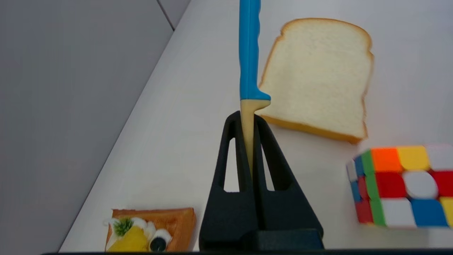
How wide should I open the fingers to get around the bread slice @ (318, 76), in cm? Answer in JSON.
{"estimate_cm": 10.2}

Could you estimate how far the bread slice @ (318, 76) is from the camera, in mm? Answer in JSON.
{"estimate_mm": 232}

